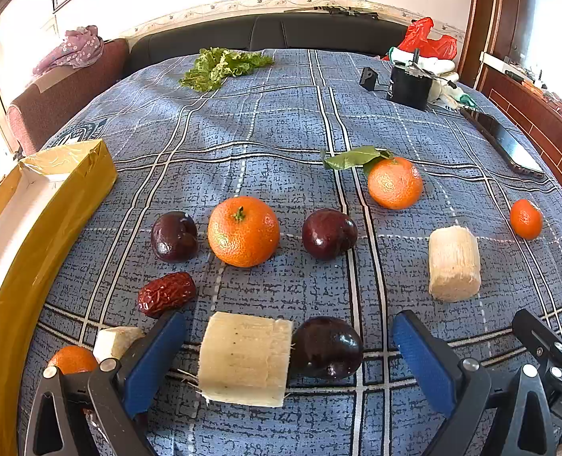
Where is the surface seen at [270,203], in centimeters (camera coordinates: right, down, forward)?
(-0.7, -1.6, 15.9)

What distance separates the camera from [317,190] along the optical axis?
163 mm

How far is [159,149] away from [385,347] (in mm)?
241

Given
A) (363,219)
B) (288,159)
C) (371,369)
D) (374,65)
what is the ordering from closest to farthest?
1. (371,369)
2. (363,219)
3. (288,159)
4. (374,65)

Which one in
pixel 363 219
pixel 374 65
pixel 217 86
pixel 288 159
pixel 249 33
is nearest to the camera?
pixel 363 219

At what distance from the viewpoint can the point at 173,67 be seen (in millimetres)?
423

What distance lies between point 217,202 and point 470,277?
0.15 meters

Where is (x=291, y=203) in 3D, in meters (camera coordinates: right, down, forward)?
(0.007, -0.016, 0.158)

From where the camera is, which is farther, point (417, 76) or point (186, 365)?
point (417, 76)

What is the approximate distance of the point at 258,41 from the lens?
3.428 ft

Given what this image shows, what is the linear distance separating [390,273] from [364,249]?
2.1cm

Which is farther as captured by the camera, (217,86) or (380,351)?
(217,86)

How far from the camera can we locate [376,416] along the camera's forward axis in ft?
0.26

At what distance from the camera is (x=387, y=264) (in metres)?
0.13

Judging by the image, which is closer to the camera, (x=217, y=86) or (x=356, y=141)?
(x=356, y=141)

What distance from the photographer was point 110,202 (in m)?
0.17

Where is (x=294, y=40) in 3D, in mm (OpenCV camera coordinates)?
(59, -1011, 1037)

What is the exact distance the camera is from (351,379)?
0.09 meters

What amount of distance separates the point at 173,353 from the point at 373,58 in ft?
1.95

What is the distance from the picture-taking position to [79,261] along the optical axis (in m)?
0.13

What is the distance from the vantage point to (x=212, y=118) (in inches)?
9.11

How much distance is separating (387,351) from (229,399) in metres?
0.07

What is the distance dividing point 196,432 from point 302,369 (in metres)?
0.06
